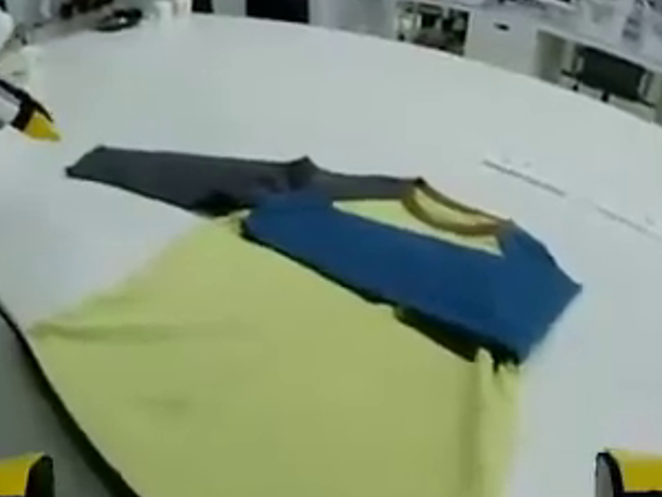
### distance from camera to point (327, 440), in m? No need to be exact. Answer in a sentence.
Along the camera's viewing axis, point (327, 440) is 0.29 m out.

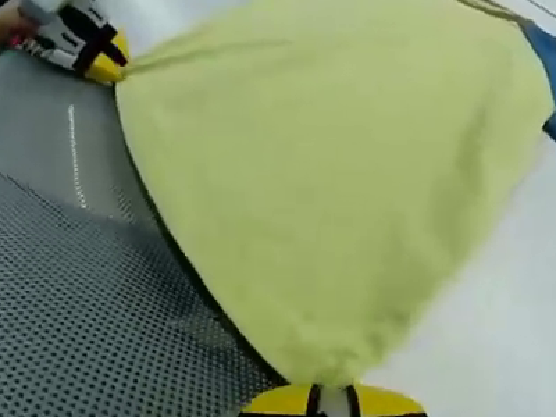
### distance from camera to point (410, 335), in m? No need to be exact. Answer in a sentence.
Along the camera's viewing axis, point (410, 335) is 0.11 m out.

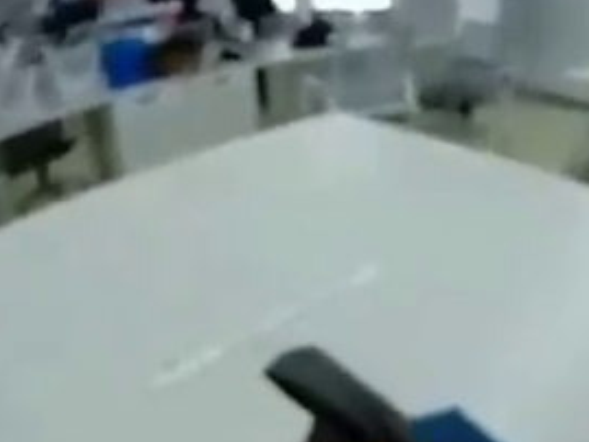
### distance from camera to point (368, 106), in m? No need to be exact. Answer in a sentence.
Along the camera's viewing axis, point (368, 106) is 2.34 m out.

